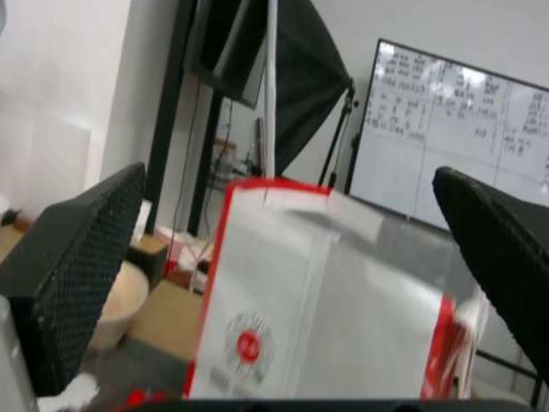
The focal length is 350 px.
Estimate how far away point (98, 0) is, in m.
0.848
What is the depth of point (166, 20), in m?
1.007
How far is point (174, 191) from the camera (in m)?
1.213
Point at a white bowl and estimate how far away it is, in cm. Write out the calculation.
Position in the image: (127, 294)
Endpoints: (102, 349), (139, 269)
Span in pixels = sqrt((139 - 102)^2 + (349 - 269)^2) = 88 px
Real span: about 15.1 cm
Depth = focal length * real span / span in pixels = 350 * 15.1 / 88 = 60.1 cm
